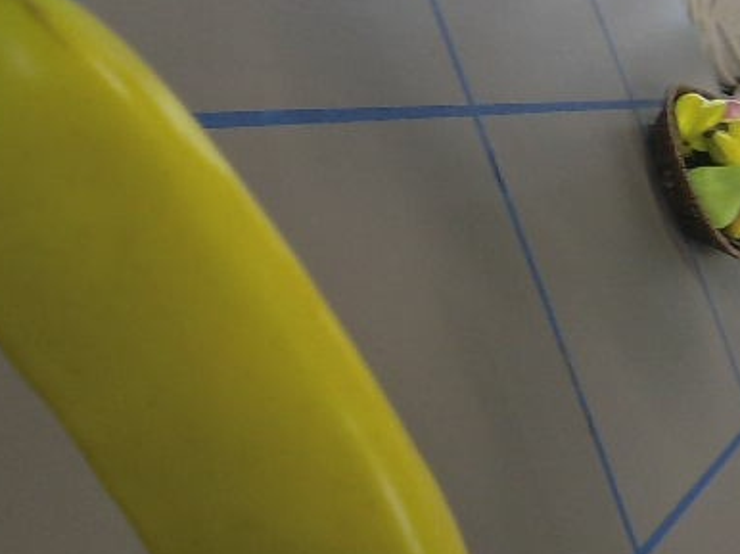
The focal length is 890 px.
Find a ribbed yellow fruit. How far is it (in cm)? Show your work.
Location: (115, 257)
Edges: (52, 407), (290, 252)
Span in pixels = √((290 - 52)² + (407 - 252)²) = 284 px
True span ≈ 3.5 cm
Distance = focal length · true span / span in pixels = 890 · 3.5 / 284 = 11.0 cm
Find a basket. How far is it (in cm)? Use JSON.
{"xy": [666, 144], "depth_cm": 105.0}
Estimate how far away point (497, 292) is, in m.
0.70
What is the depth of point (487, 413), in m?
0.64
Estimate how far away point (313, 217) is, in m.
0.56
